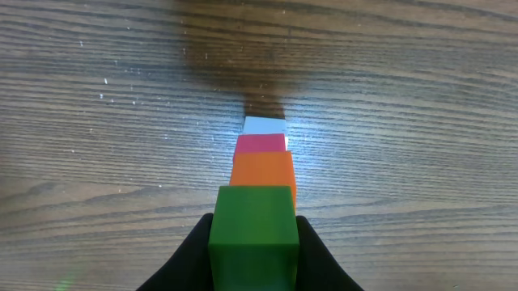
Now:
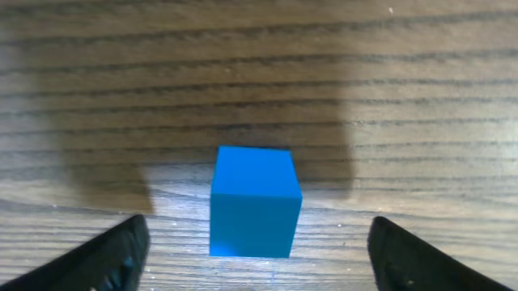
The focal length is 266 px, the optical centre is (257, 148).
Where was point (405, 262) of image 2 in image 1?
on the gripper
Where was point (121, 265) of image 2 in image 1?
on the gripper
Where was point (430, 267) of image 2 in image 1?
on the gripper
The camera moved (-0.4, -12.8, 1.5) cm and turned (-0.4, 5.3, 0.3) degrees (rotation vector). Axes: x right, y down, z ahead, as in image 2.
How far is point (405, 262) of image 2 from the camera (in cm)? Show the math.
Match in image 1: it moves with the camera, so can't triangulate
Depth by eye ≈ 7.1 cm
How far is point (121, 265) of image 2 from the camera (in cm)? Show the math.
Match in image 1: it moves with the camera, so can't triangulate
Depth by eye ≈ 7.3 cm
